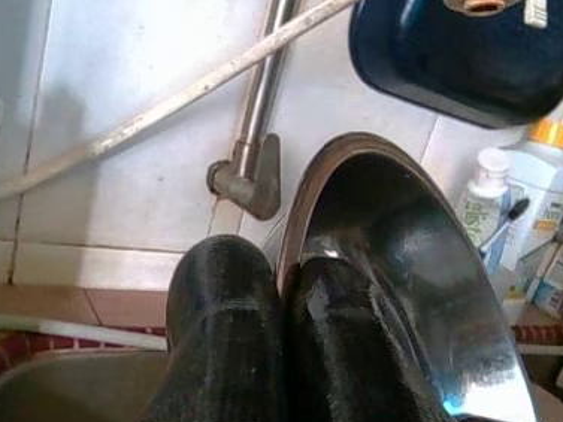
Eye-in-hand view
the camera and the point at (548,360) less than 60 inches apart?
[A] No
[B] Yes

B

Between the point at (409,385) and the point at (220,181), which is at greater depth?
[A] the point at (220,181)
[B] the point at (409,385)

A

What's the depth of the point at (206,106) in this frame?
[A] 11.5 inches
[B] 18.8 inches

B

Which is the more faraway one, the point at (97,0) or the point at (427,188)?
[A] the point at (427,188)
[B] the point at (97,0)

B

